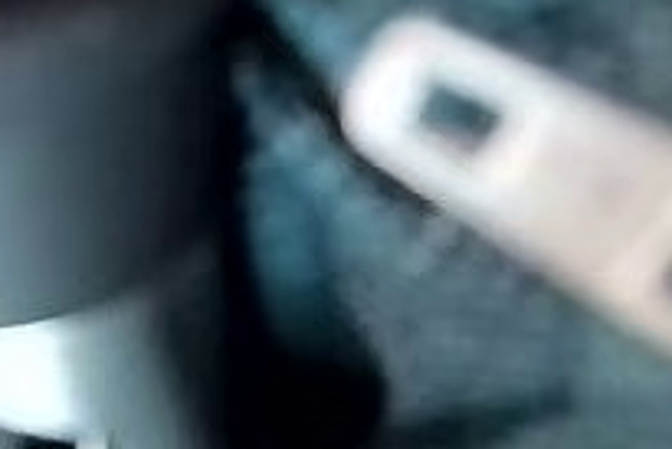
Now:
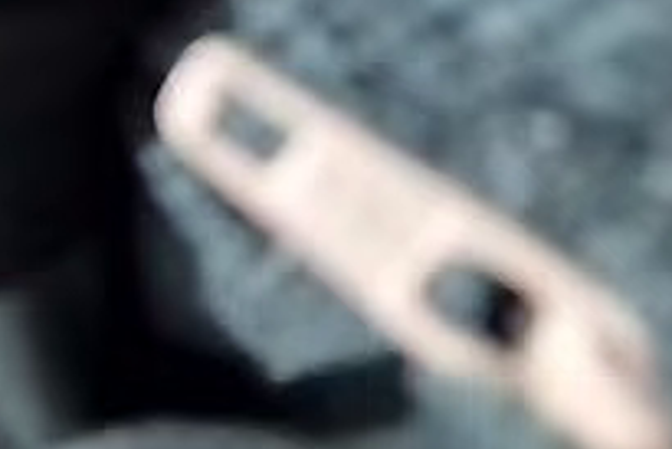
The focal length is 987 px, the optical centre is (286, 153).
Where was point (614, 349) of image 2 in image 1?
moved
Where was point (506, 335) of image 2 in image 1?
moved
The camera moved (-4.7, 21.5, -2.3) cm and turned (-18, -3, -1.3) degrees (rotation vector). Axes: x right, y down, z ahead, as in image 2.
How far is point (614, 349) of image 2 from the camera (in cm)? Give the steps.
Same point in image 1: it moved, so can't triangulate
Estimated depth: about 5.1 cm
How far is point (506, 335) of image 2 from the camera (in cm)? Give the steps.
Same point in image 1: it moved, so can't triangulate
Estimated depth: about 5.4 cm
